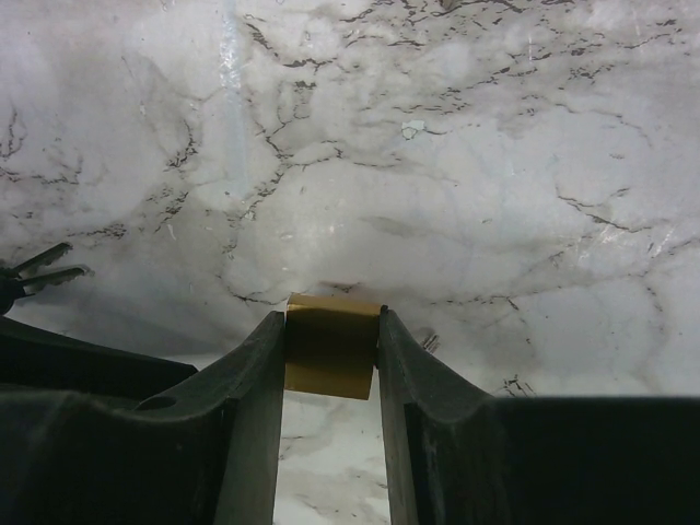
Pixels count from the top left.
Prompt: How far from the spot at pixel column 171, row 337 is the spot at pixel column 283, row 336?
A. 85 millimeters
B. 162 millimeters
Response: A

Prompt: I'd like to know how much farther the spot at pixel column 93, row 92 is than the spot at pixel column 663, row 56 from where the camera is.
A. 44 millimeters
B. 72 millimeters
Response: A

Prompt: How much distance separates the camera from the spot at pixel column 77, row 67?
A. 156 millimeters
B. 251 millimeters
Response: A

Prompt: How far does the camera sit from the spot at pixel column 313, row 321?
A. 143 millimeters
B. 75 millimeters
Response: A

